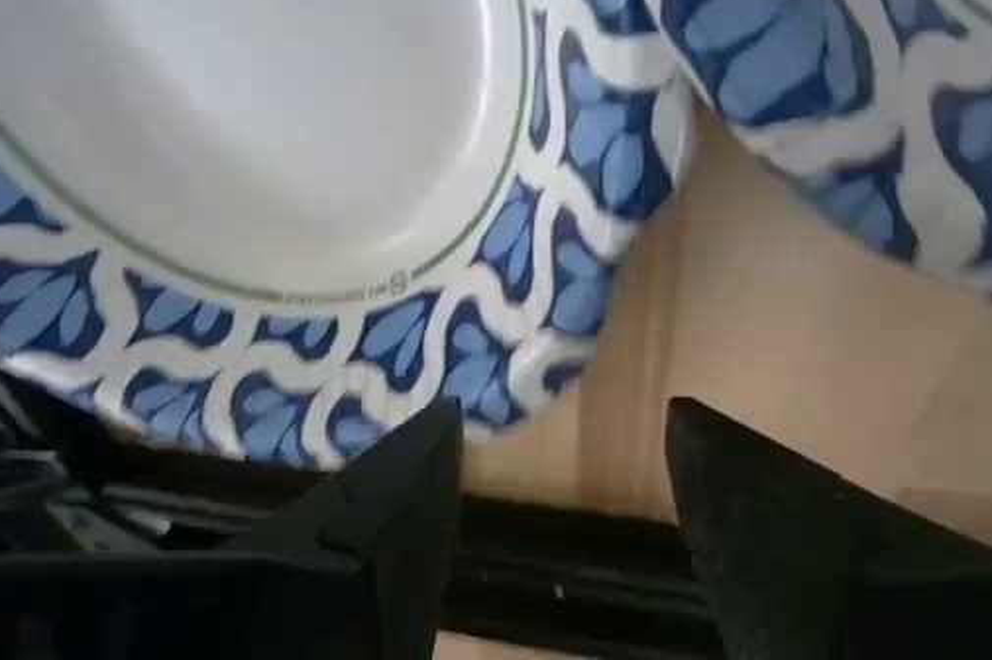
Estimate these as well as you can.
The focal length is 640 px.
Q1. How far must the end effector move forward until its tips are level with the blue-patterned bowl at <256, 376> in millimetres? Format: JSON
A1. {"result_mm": 43}

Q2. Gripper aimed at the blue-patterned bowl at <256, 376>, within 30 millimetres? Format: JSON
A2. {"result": false}

